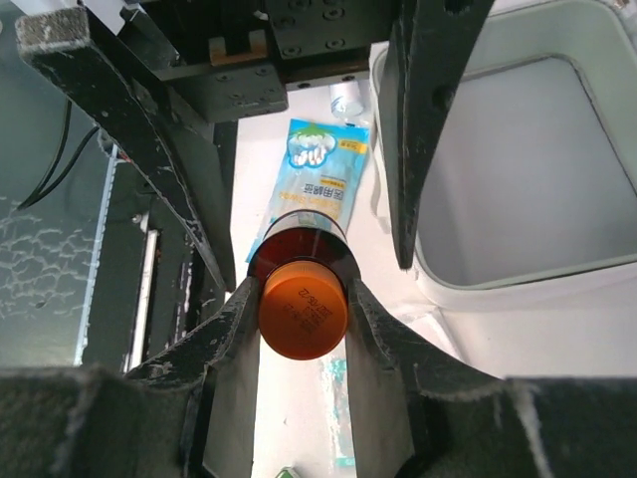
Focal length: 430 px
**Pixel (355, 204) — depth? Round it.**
roughly 45 cm

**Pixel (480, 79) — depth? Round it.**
roughly 46 cm

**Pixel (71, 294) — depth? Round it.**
roughly 48 cm

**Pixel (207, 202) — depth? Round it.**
roughly 17 cm

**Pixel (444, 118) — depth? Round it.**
roughly 14 cm

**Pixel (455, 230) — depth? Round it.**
roughly 42 cm

